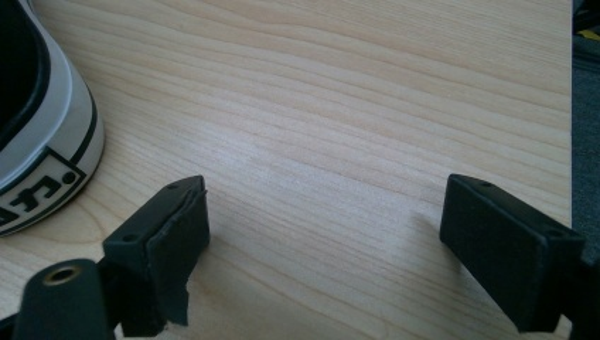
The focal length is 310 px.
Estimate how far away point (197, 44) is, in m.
0.15
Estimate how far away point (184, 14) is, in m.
0.16
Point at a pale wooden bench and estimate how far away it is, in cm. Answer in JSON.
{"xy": [340, 106], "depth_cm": 13.2}
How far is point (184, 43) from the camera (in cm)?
15.0
